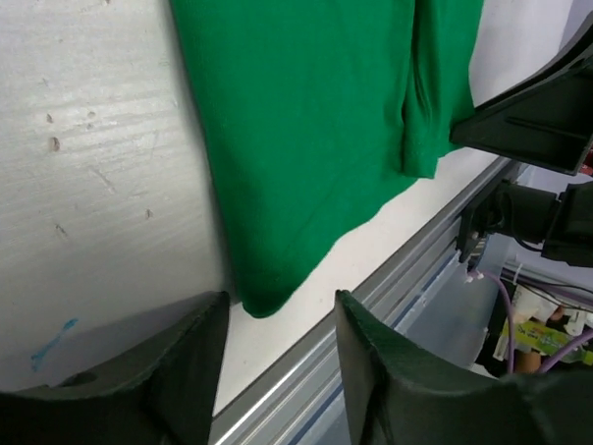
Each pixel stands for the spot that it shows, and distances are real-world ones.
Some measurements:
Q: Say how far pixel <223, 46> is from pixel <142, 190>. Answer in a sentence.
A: It comes to 4.7 centimeters.
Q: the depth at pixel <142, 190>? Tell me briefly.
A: Roughly 11.0 centimeters from the viewpoint.
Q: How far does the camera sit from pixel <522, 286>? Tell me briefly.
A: Looks like 78.2 centimeters.
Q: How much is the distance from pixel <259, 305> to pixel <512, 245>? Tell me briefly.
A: ~75.0 centimeters
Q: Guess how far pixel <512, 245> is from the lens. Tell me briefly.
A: Looks like 75.5 centimeters.
